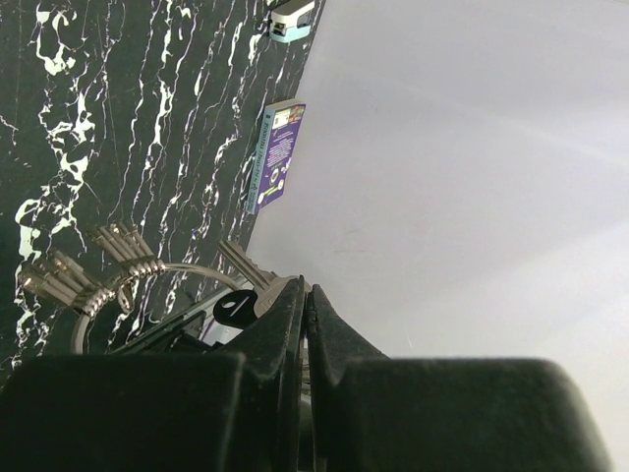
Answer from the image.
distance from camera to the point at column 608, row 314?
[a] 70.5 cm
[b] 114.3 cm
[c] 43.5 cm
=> [a]
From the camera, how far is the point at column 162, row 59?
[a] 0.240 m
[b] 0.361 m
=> [b]
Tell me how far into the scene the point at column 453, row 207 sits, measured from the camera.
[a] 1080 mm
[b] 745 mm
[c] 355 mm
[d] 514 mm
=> [b]
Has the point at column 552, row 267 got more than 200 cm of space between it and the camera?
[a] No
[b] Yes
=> [a]
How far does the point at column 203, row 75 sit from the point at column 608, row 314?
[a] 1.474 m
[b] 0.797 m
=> [b]
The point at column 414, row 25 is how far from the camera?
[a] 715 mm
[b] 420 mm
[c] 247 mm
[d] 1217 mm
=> [a]
